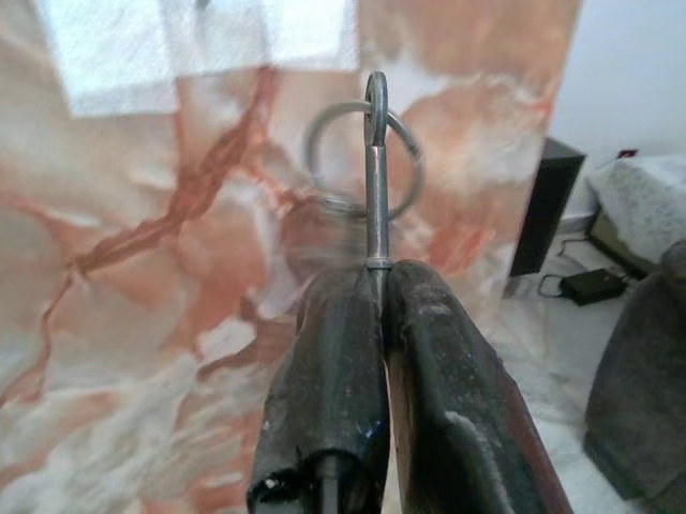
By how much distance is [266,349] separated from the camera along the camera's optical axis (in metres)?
0.228

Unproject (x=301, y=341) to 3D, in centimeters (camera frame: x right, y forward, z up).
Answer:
(-0.7, 6.8, -1.4)

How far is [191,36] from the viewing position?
0.144m

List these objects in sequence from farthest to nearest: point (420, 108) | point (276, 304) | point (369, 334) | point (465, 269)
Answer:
point (465, 269), point (276, 304), point (420, 108), point (369, 334)

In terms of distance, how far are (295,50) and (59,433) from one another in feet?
0.674

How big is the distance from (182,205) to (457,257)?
150 millimetres

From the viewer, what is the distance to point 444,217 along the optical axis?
228 millimetres

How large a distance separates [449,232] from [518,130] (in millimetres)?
62

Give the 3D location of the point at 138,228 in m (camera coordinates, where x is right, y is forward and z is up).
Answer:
(-0.081, 0.170, 0.008)

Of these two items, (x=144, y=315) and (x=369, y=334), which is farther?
(x=144, y=315)

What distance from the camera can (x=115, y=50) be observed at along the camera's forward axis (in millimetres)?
138

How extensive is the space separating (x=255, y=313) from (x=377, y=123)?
0.126m

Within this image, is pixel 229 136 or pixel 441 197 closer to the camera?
pixel 229 136

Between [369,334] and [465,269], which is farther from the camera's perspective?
[465,269]

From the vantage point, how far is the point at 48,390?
192mm

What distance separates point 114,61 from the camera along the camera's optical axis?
0.139 m

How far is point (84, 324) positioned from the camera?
182mm

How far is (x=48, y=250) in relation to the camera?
0.530ft

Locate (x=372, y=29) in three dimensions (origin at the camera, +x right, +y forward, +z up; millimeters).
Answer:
(11, 165, 84)

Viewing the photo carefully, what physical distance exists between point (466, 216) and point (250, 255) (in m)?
0.116

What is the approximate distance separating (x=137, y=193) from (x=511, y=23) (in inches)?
6.66

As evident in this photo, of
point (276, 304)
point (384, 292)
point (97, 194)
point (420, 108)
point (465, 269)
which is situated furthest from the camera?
point (465, 269)

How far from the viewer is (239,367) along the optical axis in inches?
8.96
